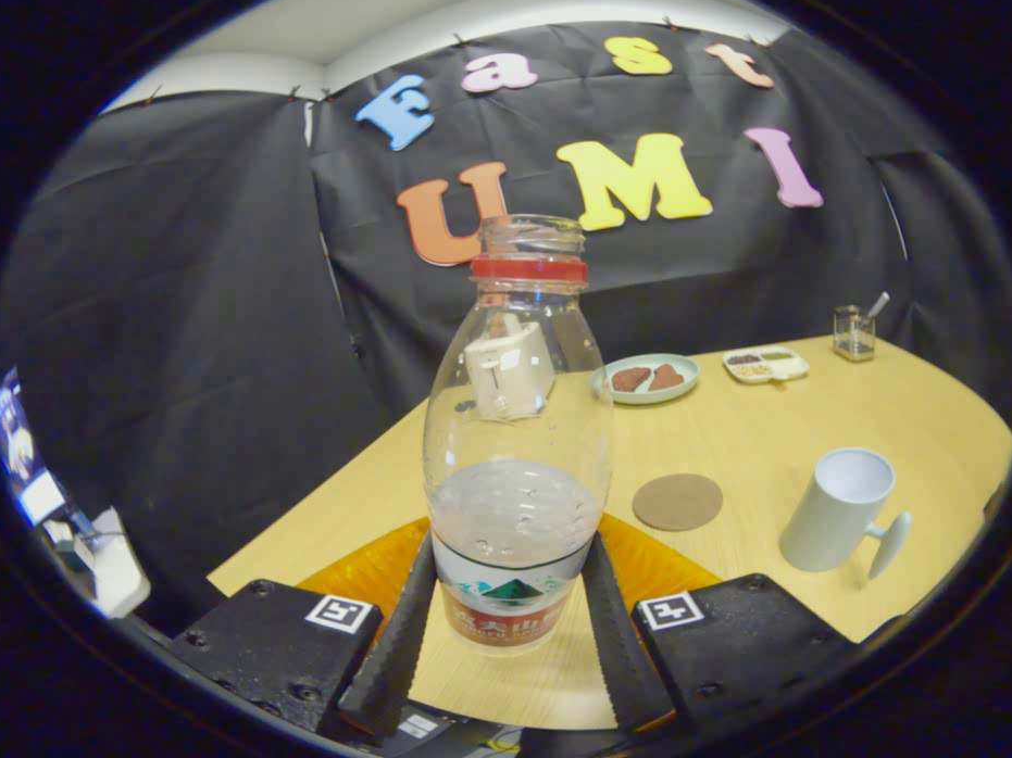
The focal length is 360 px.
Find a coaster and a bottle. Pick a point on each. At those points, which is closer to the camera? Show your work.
Coaster: at (677, 501), depth: about 31.5 cm
Bottle: at (519, 412), depth: about 8.9 cm
Compare the depths: 8.9 < 31.5
Closer: bottle
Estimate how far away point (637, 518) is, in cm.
31.0
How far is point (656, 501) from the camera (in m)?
0.325
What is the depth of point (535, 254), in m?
0.086
